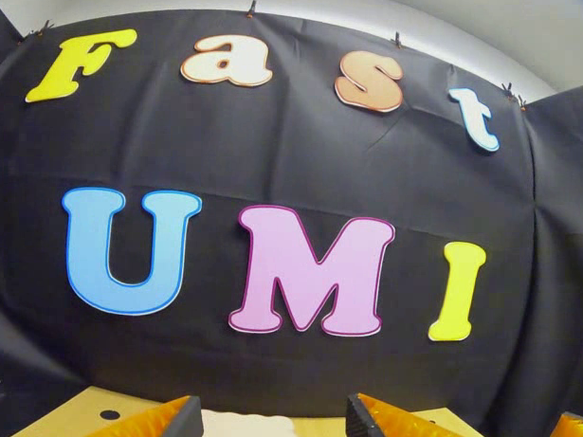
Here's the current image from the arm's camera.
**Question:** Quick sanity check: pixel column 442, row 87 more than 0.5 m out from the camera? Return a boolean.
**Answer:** True

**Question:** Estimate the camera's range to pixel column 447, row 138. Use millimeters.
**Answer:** Approx. 825 mm

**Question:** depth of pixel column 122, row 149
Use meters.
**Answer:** Approx. 0.628 m

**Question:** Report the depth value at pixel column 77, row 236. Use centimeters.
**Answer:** Approx. 59.2 cm

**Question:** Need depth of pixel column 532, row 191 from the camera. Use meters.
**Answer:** Approx. 0.855 m

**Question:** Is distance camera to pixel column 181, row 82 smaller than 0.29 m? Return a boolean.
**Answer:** False

